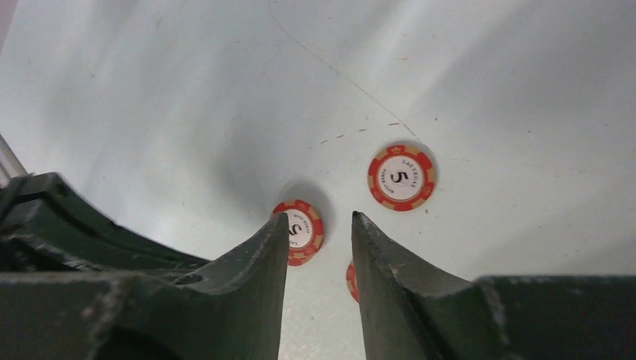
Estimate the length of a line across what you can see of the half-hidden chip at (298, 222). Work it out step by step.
Actual size ≈ 4.1 cm
Opposite edges: (290, 200), (311, 258)
Size in the image = √((311 − 290)² + (258 − 200)²) = 62 px
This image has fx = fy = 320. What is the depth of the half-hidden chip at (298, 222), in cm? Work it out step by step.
Depth = focal length × actual size / size in the image = 320 × 4.1 / 62 = 21.2 cm
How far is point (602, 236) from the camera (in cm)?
15.9
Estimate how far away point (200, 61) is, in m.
0.244
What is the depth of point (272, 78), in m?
0.221
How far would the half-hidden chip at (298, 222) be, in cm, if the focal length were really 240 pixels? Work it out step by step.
Depth = focal length × actual size / size in the image = 240 × 4.1 / 62 = 15.9 cm
